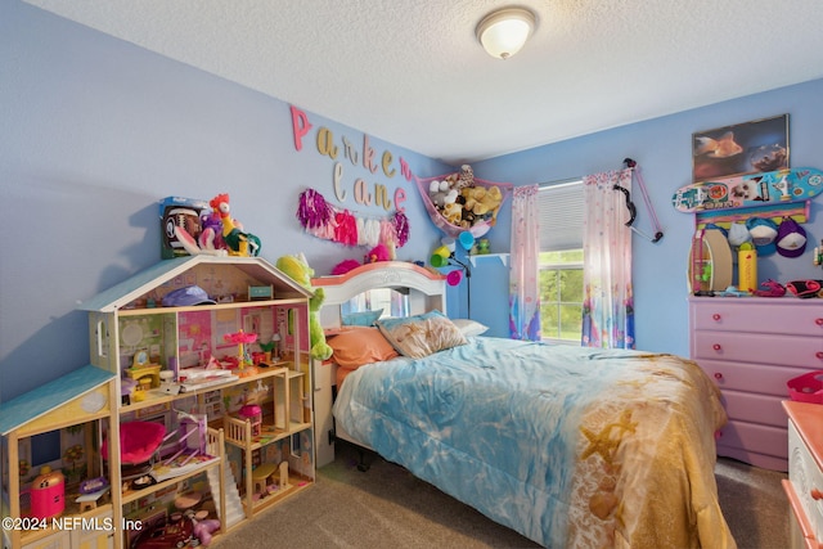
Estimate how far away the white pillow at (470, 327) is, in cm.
339.1
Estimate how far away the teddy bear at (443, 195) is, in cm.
371.7
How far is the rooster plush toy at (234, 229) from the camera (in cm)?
201.0
